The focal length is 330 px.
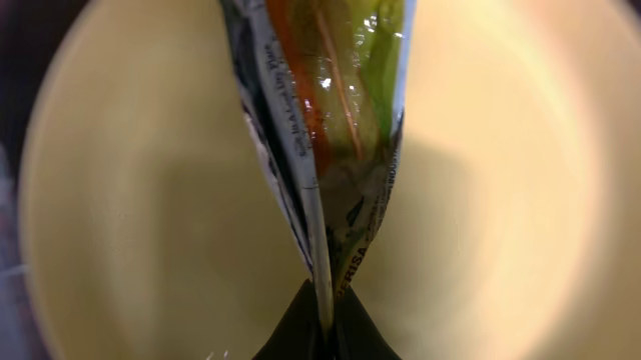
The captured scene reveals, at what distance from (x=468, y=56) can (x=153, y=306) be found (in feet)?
0.45

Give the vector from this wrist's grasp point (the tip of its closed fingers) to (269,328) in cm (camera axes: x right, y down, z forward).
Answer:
(-1.7, 1.5, 1.2)

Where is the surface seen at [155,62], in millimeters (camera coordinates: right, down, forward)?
(-56, -40, 108)

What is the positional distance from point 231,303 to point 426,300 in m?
0.07

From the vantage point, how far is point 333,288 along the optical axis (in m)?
0.09

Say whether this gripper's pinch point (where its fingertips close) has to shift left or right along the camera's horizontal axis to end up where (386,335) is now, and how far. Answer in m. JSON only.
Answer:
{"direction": "right", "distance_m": 0.022}

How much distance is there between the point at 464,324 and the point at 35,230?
133mm

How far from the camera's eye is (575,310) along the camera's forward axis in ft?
0.33

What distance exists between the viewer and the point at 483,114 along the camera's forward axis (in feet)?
0.38

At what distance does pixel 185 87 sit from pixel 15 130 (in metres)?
0.06

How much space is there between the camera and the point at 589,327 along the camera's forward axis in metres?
0.10

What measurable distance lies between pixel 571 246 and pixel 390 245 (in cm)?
5.9

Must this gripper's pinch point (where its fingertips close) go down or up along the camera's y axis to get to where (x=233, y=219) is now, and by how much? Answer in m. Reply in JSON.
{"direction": "up", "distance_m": 0.020}

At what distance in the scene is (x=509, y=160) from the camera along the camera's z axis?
0.369 ft

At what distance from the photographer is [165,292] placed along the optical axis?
0.11 meters

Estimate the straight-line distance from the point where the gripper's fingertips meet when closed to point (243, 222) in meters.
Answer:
0.04

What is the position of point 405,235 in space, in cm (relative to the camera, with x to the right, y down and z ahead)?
(2.8, 1.9, 11.2)

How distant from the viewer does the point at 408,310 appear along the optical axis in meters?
0.11

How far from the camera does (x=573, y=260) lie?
0.10 meters

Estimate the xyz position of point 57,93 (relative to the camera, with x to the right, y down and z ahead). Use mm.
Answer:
(-77, -26, 94)

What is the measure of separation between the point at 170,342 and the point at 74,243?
1.70 inches

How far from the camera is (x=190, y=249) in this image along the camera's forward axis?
11.0 centimetres
